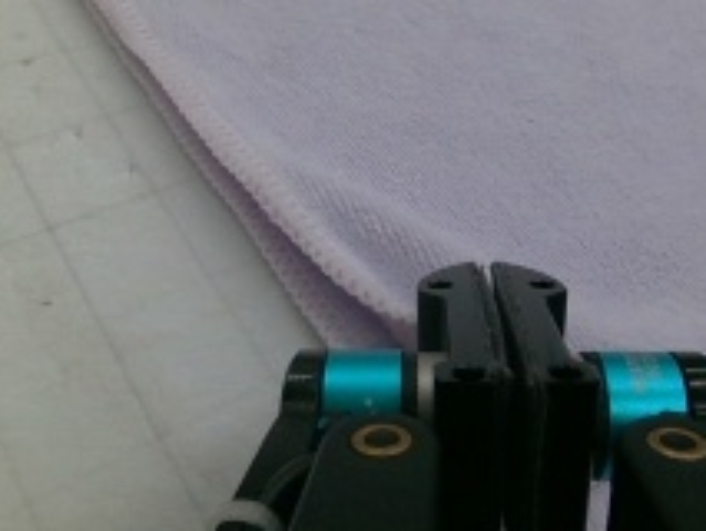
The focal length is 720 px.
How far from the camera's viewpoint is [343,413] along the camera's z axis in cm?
8.1

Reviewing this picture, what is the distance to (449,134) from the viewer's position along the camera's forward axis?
0.537 ft

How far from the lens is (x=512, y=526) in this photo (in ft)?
0.268

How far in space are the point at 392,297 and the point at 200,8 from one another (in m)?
0.103

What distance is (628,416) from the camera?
7.6 centimetres

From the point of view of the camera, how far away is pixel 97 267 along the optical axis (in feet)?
0.433

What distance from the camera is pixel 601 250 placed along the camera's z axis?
14.7 cm

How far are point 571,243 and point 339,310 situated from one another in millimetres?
58

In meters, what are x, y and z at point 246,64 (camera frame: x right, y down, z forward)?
(-0.024, -0.046, 0.171)

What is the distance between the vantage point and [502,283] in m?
0.097

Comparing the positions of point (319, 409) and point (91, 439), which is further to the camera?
point (91, 439)

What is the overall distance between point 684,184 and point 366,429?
0.124 metres

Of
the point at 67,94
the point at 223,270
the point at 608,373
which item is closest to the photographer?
the point at 608,373

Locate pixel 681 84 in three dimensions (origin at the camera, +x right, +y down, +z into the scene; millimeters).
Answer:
(87, -48, 186)

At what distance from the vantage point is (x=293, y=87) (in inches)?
6.59

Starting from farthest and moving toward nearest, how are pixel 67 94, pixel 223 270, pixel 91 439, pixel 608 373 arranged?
pixel 67 94
pixel 223 270
pixel 91 439
pixel 608 373

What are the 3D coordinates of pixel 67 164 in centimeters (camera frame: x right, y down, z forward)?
(-5.5, -2.0, 14.6)

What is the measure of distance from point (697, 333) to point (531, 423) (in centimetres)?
7.7

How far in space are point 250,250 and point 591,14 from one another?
5.02 inches

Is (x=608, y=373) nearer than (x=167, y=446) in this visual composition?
Yes

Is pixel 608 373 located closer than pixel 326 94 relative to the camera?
Yes

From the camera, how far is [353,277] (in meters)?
0.118

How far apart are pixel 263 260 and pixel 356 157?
3.4 cm
